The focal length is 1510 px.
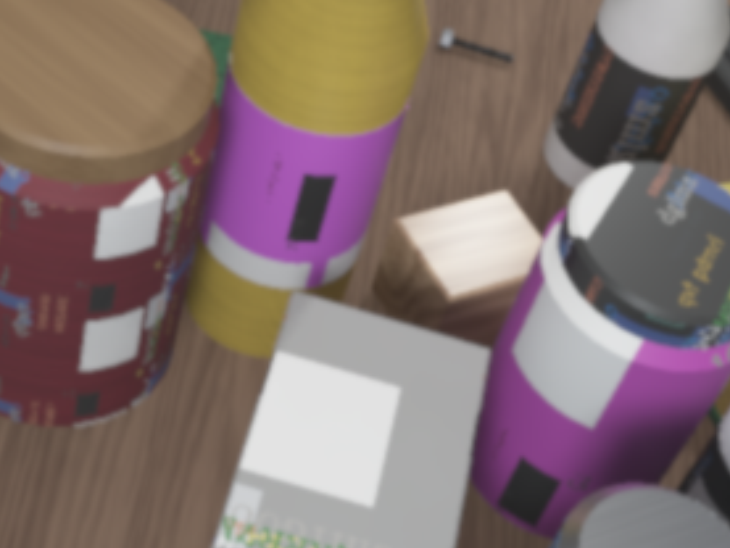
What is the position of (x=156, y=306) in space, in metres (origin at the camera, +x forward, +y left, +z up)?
(0.485, 0.067, -0.011)

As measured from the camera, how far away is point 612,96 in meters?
0.612

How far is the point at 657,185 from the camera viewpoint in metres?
0.474

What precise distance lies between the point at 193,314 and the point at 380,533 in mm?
157

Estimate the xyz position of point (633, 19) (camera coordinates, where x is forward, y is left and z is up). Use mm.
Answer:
(590, -105, 99)

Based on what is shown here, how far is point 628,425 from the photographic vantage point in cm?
47.3

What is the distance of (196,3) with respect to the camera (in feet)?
2.222

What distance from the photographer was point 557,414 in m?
0.481

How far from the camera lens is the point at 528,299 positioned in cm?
47.9

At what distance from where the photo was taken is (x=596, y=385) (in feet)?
1.521

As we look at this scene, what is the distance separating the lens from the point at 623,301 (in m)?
0.442

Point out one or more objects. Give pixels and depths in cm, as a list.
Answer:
- bottle [325,54]: 45.0 cm
- jar [617,341]: 45.1 cm
- box [325,546]: 42.4 cm
